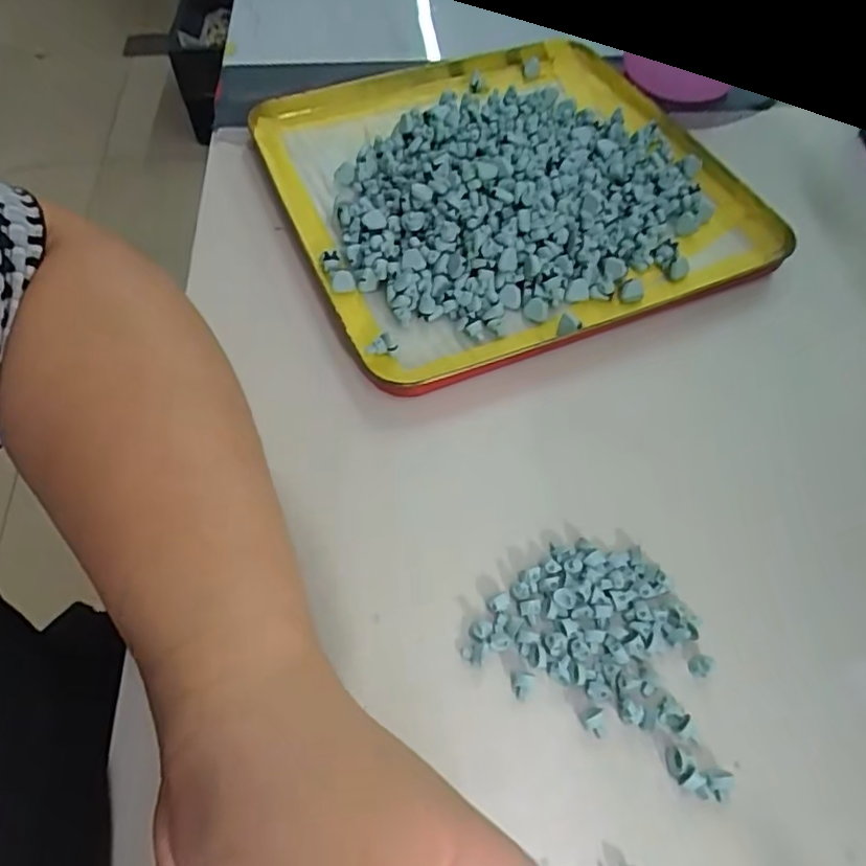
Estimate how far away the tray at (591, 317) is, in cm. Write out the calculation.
Edges: (358, 359), (778, 214)
Actual size ≈ 25.4 cm
Size in pixels = √((778 - 358)² + (359 - 214)²) = 444 px
Focal length ≈ 640 px
Distance from the camera = focal length · actual size / size in pixels = 640 · 25.4 / 444 = 36.6 cm
